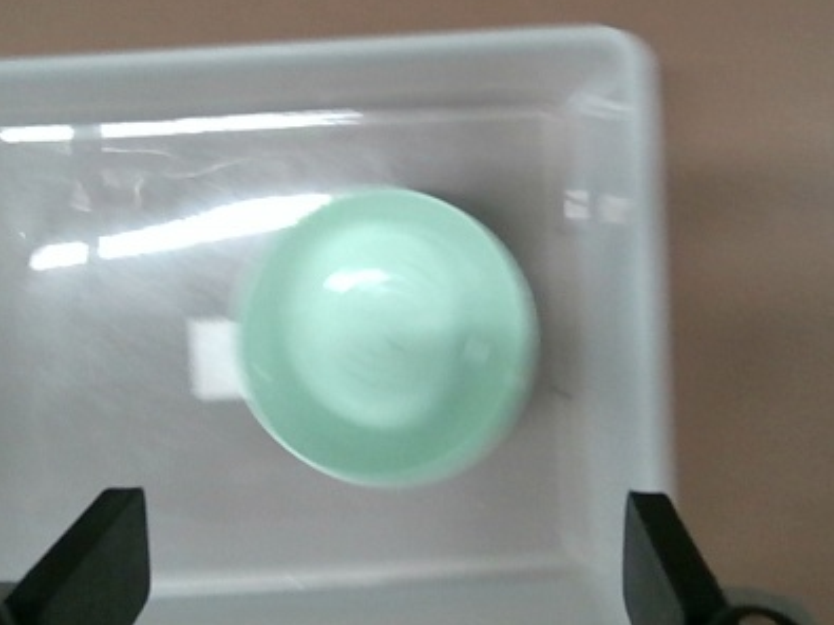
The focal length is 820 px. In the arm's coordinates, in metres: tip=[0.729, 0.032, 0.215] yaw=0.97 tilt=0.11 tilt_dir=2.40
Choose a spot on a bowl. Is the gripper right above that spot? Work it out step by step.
Bowl: pixel (385, 334)
Where the gripper would land: (409, 378)
Gap right in the picture: about -0.010 m
Gap up in the picture: about 0.020 m
Picture right, in the arm's axes = (cos(yaw), sin(yaw)) = (cos(0.97), sin(0.97)) = (0.565, 0.825)
Picture up, in the arm's axes = (-sin(yaw), cos(yaw)) = (-0.825, 0.565)
Move = gap right * picture right + gap up * picture up = -0.010 * (0.565, 0.825) + 0.020 * (-0.825, 0.565) = (-0.022, 0.003) m
Goal = tip + move = (0.729, 0.032) + (-0.022, 0.003) = (0.707, 0.035) m
Length of the move = sqrt((-0.022)^2 + 0.003^2) = 0.022 m
Lined up (within 0.02 m)? 0.022 >= 0.02, so no
